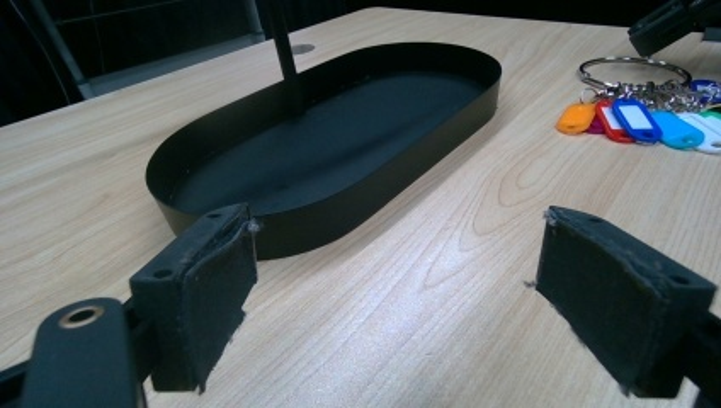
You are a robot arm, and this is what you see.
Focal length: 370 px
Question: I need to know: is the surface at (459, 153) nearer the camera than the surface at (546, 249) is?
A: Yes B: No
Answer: B

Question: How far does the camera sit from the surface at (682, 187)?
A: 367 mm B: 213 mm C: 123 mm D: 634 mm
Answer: B

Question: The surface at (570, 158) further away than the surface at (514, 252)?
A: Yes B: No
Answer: A

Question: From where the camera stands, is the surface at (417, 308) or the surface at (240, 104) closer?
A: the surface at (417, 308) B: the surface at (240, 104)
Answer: A

